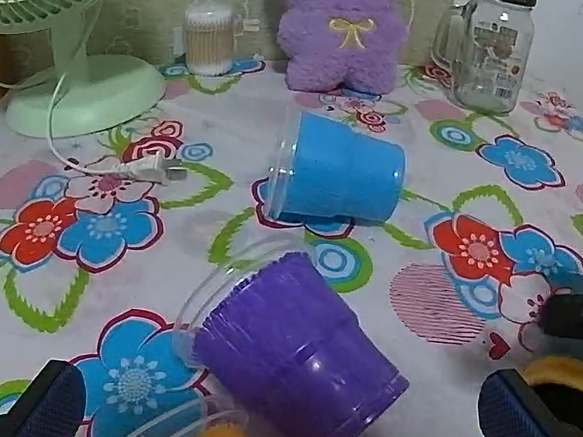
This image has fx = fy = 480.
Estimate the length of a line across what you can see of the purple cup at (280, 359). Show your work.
True size ≈ 5.9 cm
Opposite edges: (235, 401), (343, 301)
Apparent size = √((343 − 235)² + (401 − 301)²) = 147 px
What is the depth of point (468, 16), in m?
0.426
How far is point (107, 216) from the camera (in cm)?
31.6
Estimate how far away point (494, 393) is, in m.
0.101
